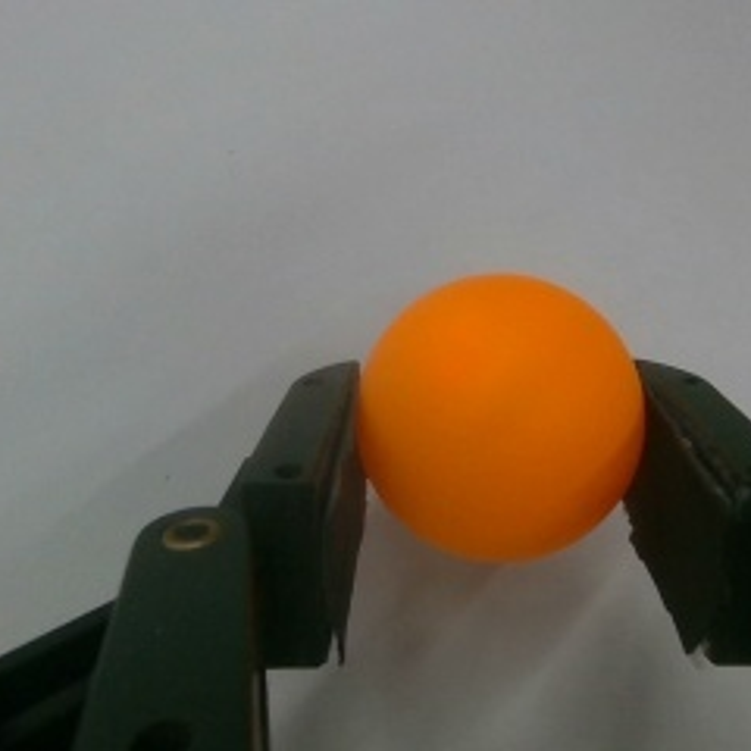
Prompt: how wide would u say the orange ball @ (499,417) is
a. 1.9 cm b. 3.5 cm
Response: b

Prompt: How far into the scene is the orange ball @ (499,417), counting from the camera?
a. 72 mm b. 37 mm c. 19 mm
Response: a

